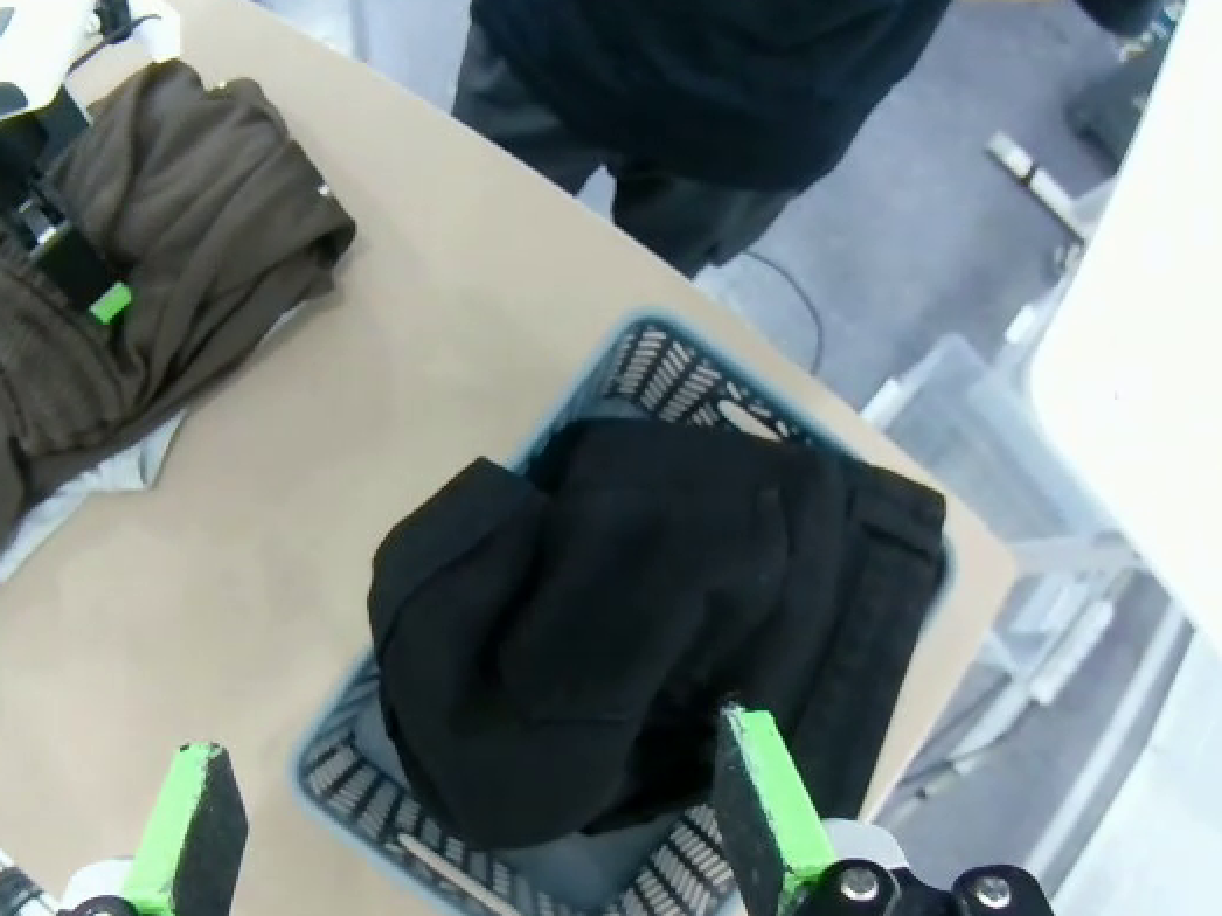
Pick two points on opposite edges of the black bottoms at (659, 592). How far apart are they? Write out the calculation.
Physical size ≈ 19.7 cm
Edge pixels: (643, 420), (681, 808)
Size in pixels = sqrt((681 - 643)^2 + (808 - 420)^2) = 390 px
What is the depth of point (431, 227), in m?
0.537
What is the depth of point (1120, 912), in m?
1.176
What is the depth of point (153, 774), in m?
0.497
